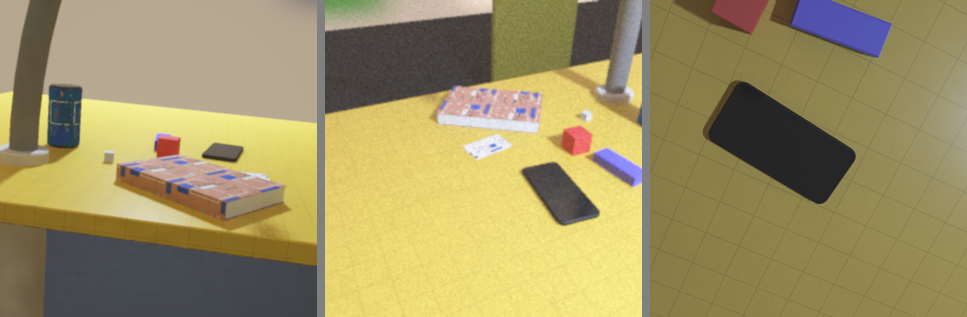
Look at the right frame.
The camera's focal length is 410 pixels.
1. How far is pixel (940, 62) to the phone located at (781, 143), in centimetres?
18.4 centimetres
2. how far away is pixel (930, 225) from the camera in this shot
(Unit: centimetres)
47.8 centimetres
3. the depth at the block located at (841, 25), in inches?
15.4 inches
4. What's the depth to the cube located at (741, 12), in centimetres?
36.1 centimetres
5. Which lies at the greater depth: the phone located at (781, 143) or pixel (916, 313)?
Pixel (916, 313)
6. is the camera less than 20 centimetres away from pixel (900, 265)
No
